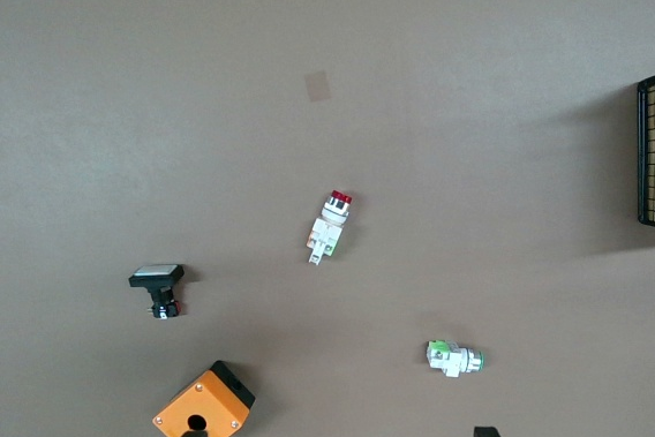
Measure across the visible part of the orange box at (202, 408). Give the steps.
Real size ≈ 7.3 cm
Edge pixels: (184, 388), (228, 436)
Apparent size = √((228 − 184)² + (436 − 388)²) = 65 px
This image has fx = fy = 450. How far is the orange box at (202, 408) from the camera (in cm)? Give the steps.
Distance = focal length × real size / apparent size = 450 × 7.3 / 65 = 50.5 cm
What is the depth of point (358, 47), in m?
0.474
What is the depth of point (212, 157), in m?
0.501
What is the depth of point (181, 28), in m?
0.471
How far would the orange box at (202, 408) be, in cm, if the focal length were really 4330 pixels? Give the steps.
Distance = focal length × real size / apparent size = 4330 × 7.3 / 65 = 486.3 cm
